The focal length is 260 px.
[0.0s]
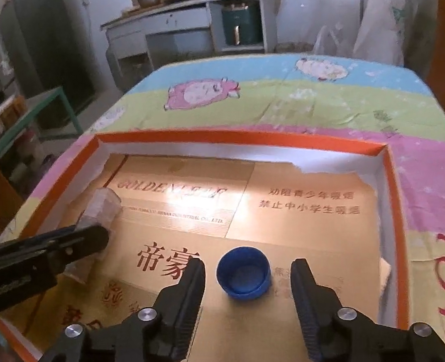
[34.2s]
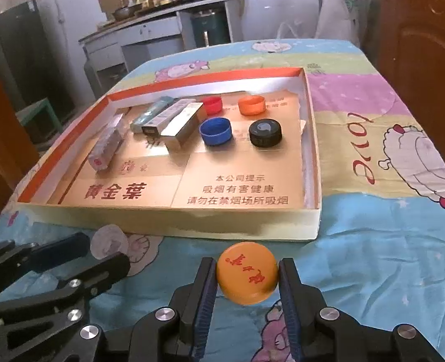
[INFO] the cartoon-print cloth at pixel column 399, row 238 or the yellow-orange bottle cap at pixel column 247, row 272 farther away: cartoon-print cloth
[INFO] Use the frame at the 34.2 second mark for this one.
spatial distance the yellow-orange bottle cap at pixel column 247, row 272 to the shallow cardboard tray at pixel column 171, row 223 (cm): 7.4
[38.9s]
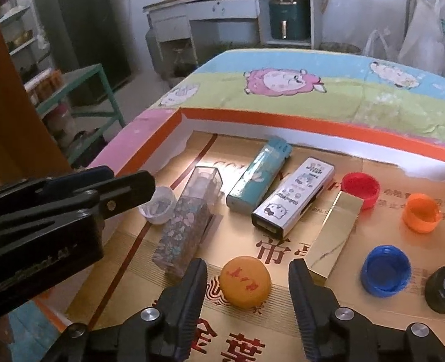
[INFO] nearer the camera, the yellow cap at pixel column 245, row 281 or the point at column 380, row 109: yellow cap at pixel column 245, row 281
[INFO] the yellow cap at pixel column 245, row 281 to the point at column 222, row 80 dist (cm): 33.1
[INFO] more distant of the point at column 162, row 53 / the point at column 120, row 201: point at column 162, row 53
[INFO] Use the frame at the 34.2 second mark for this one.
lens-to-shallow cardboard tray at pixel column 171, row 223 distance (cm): 16.8
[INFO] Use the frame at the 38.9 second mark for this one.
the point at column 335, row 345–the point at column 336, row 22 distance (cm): 196.4
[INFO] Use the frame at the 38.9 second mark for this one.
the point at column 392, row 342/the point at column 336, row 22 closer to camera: point at column 392, row 342
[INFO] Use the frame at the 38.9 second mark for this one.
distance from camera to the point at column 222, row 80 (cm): 38.6
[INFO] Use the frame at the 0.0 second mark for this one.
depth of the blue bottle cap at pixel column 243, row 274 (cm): 14.2
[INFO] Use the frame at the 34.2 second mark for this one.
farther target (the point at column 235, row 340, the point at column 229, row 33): point at column 229, row 33
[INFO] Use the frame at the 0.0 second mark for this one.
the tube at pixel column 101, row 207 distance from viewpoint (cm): 19.4
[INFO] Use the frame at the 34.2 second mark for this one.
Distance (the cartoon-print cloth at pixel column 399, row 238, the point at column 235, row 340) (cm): 12.4
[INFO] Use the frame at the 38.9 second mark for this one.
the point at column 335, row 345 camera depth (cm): 6.2
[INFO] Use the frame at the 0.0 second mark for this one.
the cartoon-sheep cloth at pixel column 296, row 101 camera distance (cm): 30.2
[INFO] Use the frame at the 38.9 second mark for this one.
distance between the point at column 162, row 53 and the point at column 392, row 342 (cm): 212.6
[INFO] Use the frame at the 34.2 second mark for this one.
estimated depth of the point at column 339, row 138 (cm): 22.6
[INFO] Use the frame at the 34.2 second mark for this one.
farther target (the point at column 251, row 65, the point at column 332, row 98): point at column 251, row 65
